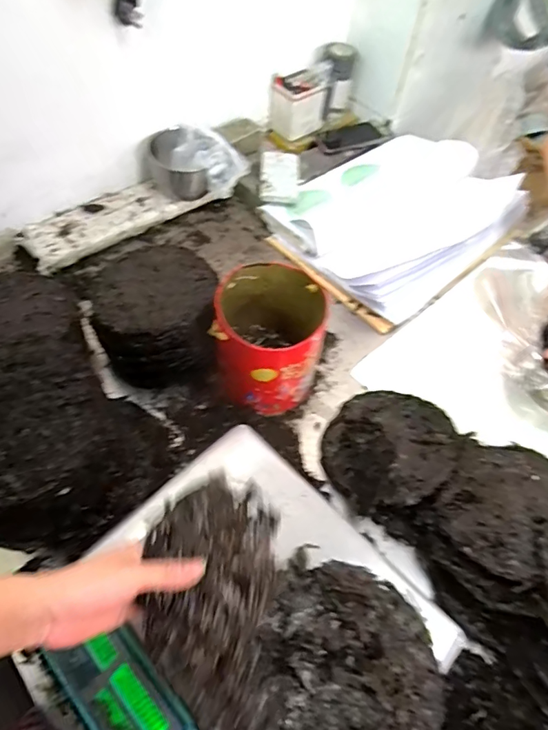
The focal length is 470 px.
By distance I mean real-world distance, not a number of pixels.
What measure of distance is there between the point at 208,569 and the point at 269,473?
0.555 feet

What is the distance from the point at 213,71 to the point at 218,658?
1.16 meters

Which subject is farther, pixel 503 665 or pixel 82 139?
pixel 82 139

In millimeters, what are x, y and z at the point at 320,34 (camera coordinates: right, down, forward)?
(112, -789, 1138)

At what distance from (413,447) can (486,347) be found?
376 mm

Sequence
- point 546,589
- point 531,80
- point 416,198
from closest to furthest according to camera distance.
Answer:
point 546,589 < point 416,198 < point 531,80

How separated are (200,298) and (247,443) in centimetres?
26.8

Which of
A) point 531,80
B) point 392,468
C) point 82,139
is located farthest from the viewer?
point 531,80

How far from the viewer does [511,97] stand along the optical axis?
1485mm

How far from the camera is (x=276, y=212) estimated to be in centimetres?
101.7

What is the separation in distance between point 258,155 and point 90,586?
1.03 metres

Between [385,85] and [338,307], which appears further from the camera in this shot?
[385,85]

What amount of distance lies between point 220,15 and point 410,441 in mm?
981

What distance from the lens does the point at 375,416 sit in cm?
75.3

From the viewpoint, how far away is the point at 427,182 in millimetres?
1095

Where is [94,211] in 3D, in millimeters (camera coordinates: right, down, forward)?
(-363, -311, 960)

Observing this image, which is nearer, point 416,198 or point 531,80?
point 416,198

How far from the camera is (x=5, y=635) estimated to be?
12.89 inches

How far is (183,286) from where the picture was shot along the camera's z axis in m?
0.75

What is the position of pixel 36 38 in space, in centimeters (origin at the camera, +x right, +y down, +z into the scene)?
(-34.0, -46.7, 68.4)

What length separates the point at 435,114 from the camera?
1.34 metres

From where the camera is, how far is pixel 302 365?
685 millimetres

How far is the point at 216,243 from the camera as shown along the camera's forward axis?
1007mm
